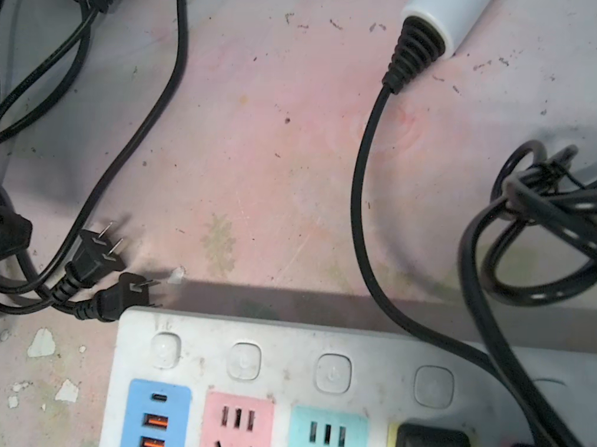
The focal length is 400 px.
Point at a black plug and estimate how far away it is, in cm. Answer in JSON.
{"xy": [129, 292], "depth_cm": 22.0}
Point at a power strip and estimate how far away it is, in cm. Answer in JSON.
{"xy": [254, 412], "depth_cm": 17.9}
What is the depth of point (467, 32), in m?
0.200
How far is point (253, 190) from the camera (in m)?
0.229
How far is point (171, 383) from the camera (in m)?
0.190
